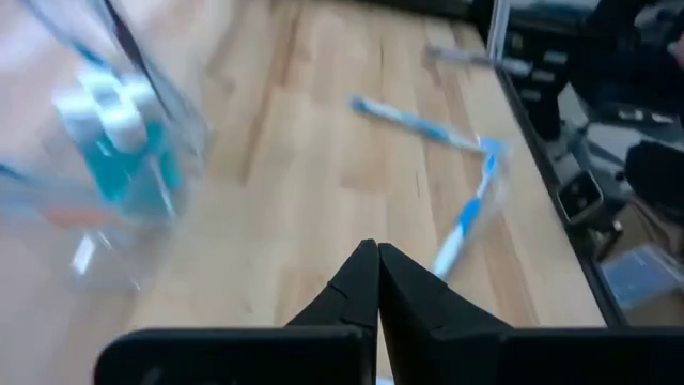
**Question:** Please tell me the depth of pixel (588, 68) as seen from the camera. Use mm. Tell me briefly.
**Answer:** 674 mm, roughly.

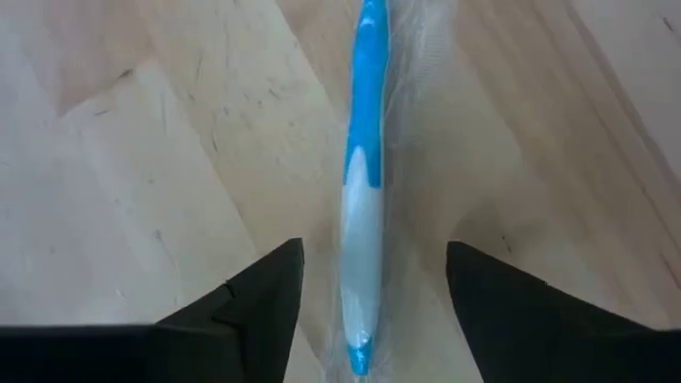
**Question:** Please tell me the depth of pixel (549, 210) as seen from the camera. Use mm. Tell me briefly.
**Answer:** 103 mm, roughly.

